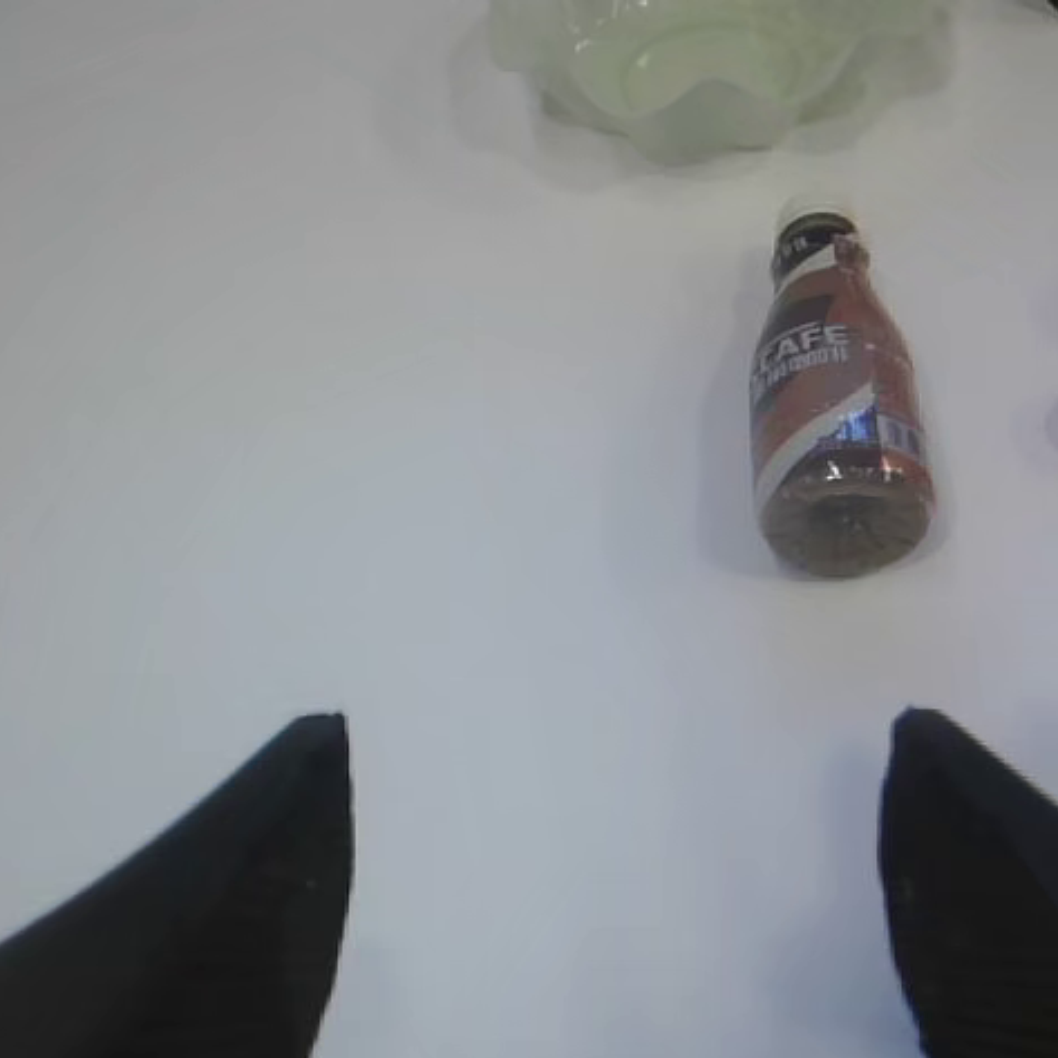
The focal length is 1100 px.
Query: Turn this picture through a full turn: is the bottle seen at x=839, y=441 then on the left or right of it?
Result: right
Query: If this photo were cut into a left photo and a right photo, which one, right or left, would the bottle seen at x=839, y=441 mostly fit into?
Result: right
